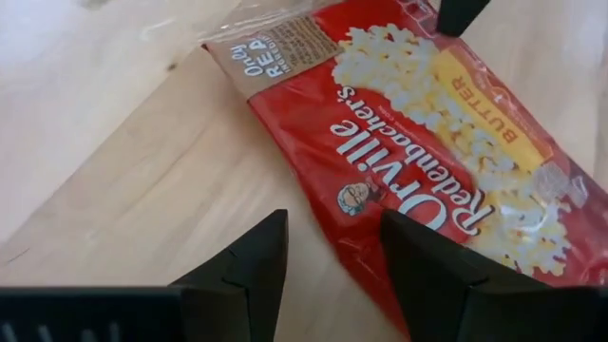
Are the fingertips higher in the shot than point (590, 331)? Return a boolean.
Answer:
True.
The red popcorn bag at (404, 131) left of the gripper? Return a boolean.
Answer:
false
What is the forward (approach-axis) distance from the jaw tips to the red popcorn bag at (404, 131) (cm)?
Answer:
Still 1.9 cm.
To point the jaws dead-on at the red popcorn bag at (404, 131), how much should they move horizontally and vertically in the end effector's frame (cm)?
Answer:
It's 2.7 cm to the right and 3.1 cm up.
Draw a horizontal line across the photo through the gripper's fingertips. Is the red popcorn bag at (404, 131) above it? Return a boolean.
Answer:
True.
